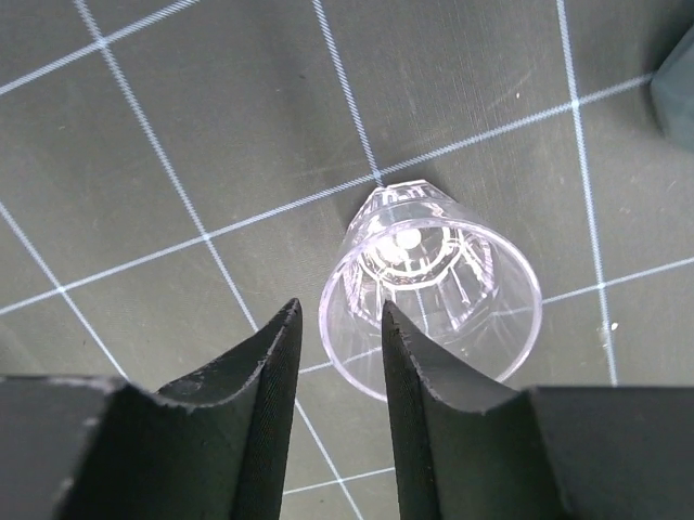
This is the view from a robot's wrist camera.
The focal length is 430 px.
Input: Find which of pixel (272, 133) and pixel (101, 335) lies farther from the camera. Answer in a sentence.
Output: Checking pixel (272, 133) against pixel (101, 335), the farther from the camera turns out to be pixel (101, 335).
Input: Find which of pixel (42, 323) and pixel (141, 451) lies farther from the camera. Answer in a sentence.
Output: Checking pixel (42, 323) against pixel (141, 451), the farther from the camera turns out to be pixel (42, 323).
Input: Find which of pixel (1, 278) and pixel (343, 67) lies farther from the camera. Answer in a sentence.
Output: Checking pixel (1, 278) against pixel (343, 67), the farther from the camera turns out to be pixel (1, 278).
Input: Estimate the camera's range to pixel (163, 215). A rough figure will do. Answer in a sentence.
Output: Pixel (163, 215) appears at a camera distance of 25 centimetres.
